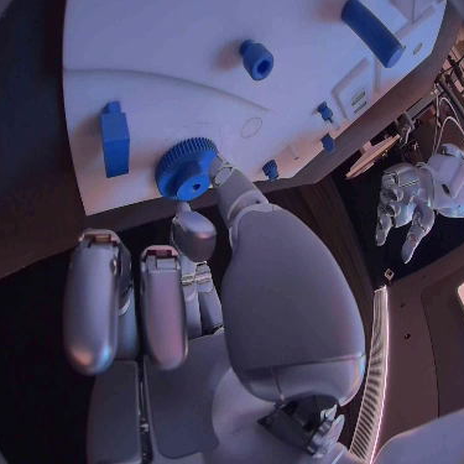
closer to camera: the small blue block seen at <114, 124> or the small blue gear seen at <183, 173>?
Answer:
the small blue block
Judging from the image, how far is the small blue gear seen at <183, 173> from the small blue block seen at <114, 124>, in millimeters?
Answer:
about 71 millimeters
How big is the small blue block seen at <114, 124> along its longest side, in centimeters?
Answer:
about 3.2 centimeters
